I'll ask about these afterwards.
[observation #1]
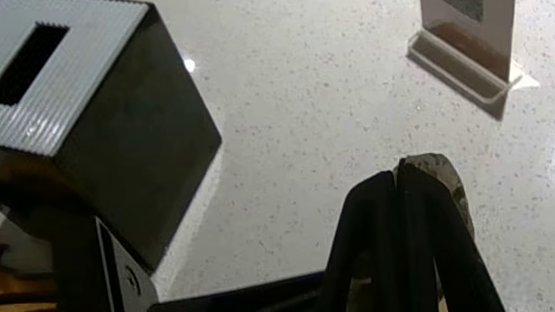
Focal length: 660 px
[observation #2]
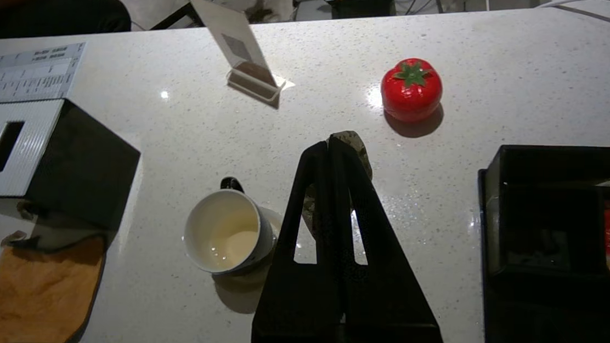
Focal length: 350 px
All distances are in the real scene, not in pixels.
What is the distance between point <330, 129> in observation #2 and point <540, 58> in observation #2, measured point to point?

Approximately 0.296 metres.

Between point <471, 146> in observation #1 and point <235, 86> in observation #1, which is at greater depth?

I'd go with point <235, 86> in observation #1.

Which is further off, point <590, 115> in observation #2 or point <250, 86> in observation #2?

Point <250, 86> in observation #2 is the farther one.

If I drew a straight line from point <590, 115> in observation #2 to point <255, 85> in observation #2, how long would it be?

~0.451 metres

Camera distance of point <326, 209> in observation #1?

Maybe 0.516 metres.

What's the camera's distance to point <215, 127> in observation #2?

Its depth is about 0.554 metres.

